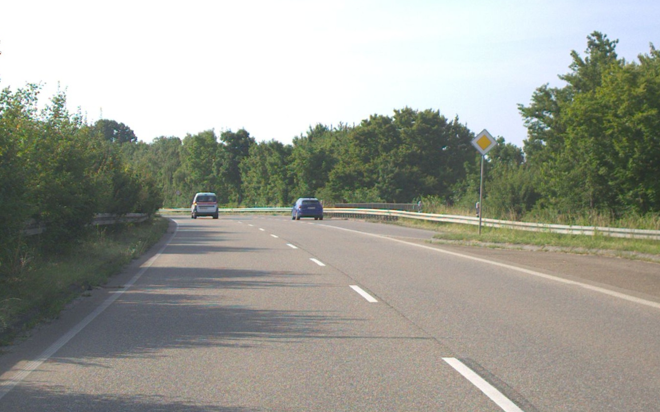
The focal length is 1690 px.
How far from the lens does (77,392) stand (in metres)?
12.5

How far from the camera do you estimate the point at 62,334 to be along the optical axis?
57.2 feet

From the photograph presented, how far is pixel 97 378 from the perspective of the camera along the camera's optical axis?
13.4 m

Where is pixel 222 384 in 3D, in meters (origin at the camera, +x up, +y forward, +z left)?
(-1.38, 13.10, 0.83)

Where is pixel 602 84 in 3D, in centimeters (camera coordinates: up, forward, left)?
(489, 6892, -1101)

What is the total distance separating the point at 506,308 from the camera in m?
21.5

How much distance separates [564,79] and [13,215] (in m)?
52.8

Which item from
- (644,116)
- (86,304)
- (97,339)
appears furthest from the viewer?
(644,116)

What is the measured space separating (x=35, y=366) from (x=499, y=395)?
164 inches

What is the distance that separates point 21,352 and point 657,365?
5.71 metres

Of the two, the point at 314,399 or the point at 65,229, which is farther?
the point at 65,229

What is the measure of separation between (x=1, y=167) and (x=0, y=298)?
168cm

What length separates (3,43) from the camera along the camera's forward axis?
756 inches

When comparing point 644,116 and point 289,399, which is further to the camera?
point 644,116

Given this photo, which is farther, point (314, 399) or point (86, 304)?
point (86, 304)

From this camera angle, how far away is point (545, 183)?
7957 cm

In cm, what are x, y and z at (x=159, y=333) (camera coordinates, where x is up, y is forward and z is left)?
(-133, 1761, 179)

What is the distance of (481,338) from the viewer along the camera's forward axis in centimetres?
1715

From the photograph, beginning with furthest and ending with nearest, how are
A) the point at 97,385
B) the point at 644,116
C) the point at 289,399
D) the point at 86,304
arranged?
1. the point at 644,116
2. the point at 86,304
3. the point at 97,385
4. the point at 289,399

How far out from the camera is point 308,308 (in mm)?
21399

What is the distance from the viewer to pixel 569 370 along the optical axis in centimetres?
1414

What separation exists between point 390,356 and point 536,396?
300 cm

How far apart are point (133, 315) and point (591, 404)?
910 cm
